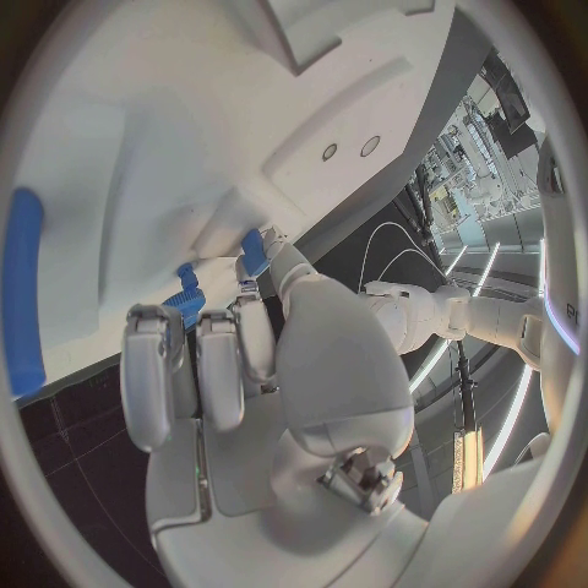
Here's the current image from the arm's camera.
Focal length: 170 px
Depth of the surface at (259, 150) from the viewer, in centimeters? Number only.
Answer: 7.2
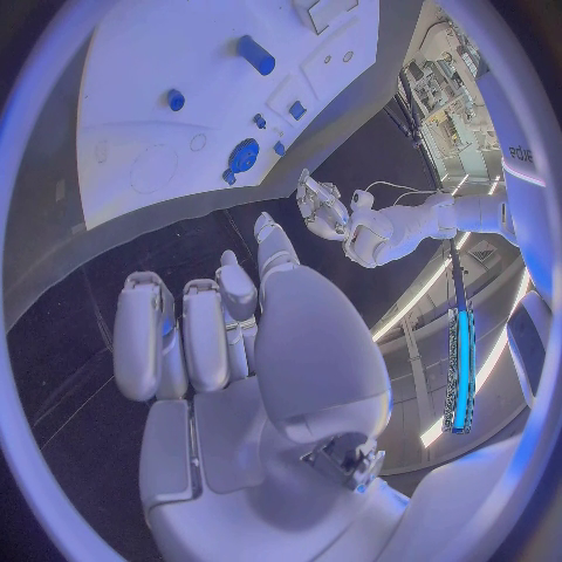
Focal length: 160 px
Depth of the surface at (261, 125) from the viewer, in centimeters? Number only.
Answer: 19.3
